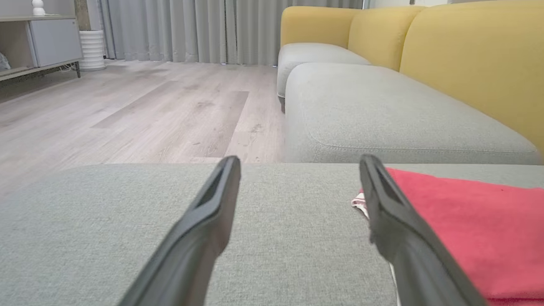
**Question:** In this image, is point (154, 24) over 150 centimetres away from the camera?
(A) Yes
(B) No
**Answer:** A

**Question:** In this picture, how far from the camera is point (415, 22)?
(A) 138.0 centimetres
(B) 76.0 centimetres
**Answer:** A

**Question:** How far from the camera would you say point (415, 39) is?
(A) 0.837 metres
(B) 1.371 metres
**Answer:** B

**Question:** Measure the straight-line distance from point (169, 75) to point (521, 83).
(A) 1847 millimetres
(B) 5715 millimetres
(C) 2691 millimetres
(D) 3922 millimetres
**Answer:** C

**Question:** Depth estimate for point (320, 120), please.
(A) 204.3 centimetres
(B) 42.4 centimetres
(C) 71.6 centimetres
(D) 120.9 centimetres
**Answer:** C

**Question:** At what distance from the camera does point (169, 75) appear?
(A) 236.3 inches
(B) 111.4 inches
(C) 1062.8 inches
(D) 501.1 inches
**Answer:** B

